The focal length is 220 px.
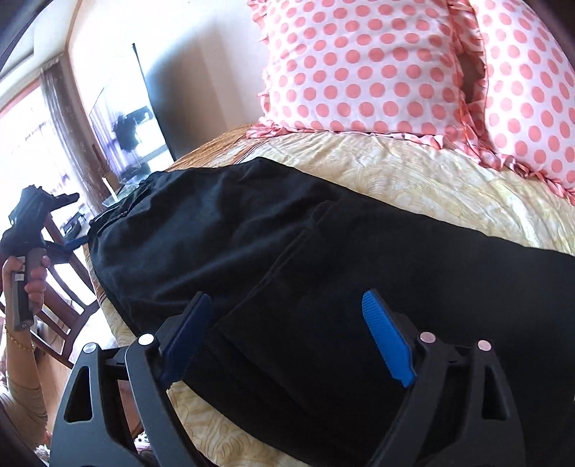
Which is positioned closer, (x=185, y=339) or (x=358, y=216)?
(x=185, y=339)

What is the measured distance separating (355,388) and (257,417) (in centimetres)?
5.8

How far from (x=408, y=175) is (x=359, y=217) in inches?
4.52

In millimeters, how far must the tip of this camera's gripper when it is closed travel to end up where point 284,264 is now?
50

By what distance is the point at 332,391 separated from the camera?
0.329 feet

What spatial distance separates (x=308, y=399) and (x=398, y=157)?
1.016 feet

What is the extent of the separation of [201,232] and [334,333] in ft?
0.544

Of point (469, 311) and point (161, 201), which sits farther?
point (161, 201)

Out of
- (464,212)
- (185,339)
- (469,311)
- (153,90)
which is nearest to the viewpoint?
(185,339)

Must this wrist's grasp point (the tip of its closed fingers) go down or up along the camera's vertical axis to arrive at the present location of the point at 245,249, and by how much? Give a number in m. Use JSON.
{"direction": "up", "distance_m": 0.023}

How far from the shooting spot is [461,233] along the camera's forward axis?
150 mm

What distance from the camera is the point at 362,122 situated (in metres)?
0.347

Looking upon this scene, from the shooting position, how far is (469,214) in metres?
0.172

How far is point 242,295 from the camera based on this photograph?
166 mm

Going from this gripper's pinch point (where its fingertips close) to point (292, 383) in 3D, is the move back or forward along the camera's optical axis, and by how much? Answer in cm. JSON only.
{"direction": "back", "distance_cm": 2.1}

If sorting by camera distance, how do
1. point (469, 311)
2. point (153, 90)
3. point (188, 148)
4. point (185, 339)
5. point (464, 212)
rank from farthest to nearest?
point (188, 148)
point (153, 90)
point (464, 212)
point (469, 311)
point (185, 339)

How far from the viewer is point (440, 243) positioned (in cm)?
15.2

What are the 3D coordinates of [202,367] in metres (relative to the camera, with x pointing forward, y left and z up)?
(0.123, 0.057, -0.090)

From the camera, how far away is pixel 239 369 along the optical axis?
0.119 meters

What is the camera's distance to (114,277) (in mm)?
199

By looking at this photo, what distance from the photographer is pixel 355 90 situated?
1.044ft

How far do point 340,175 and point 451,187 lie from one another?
145 mm

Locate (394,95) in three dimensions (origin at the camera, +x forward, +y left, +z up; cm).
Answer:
(28.7, -18.2, 23.4)

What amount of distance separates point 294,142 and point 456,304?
14.65 inches

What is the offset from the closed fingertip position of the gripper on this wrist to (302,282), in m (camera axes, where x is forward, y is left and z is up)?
(0.033, -0.010, 0.001)

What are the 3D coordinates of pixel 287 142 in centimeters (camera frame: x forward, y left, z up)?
(40.4, -0.2, 17.7)

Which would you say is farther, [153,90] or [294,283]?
[153,90]
